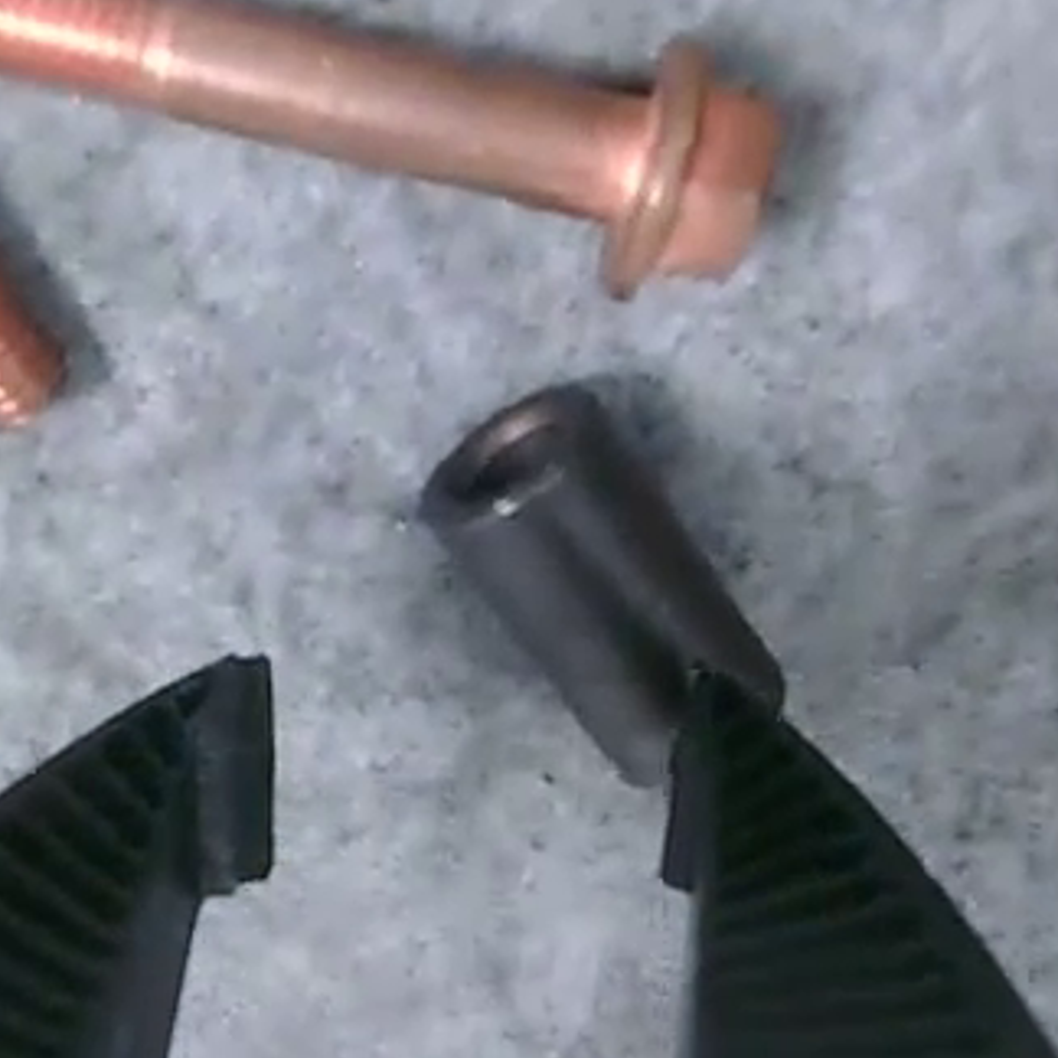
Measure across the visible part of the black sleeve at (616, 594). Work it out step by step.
Real size: about 2.9 cm
Edges: (483, 426), (688, 685)
Apparent size = sqrt((688 - 483)^2 + (685 - 426)^2) = 330 px
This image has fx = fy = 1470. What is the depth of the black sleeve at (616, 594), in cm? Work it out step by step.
Distance = focal length * real size / apparent size = 1470 * 2.9 / 330 = 12.9 cm
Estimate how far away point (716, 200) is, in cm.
10.9
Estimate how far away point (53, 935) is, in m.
0.095
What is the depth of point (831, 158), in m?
0.124
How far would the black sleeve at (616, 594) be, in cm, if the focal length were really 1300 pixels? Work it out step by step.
Distance = focal length * real size / apparent size = 1300 * 2.9 / 330 = 11.4 cm
